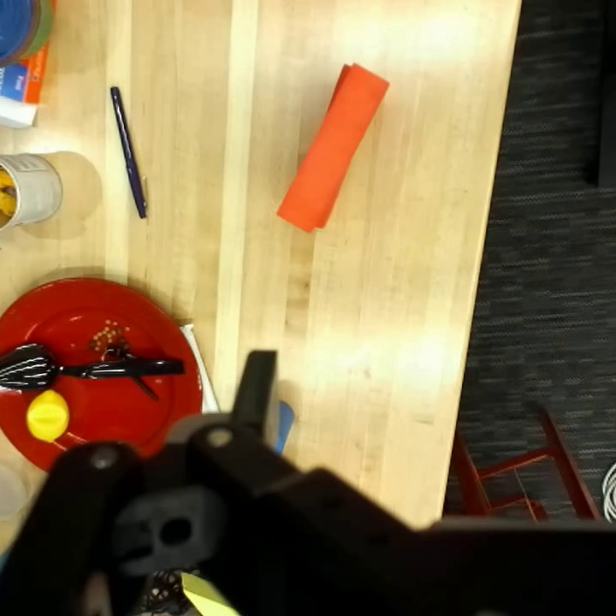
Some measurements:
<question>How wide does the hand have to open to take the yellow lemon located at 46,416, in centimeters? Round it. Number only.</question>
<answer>5</answer>
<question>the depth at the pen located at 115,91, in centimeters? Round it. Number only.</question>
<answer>67</answer>
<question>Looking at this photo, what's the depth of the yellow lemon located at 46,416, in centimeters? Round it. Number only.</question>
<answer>72</answer>
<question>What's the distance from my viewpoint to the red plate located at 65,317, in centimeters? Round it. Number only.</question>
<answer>72</answer>
